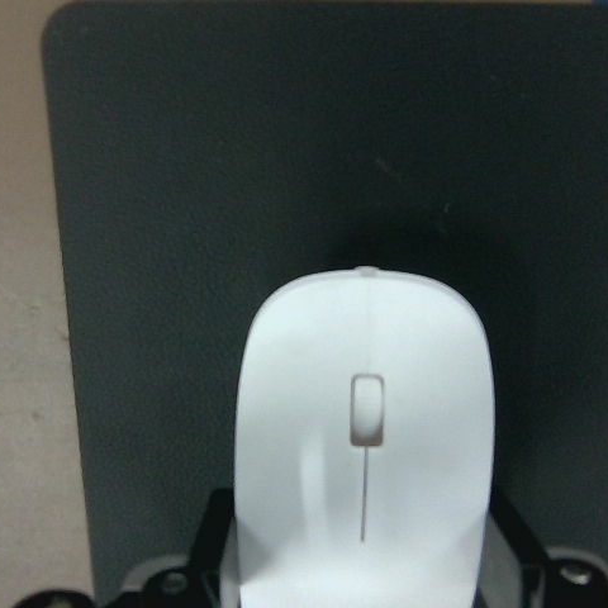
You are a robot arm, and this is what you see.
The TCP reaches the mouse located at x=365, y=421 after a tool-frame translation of 0 centimetres right, 3 centimetres up and 2 centimetres back.
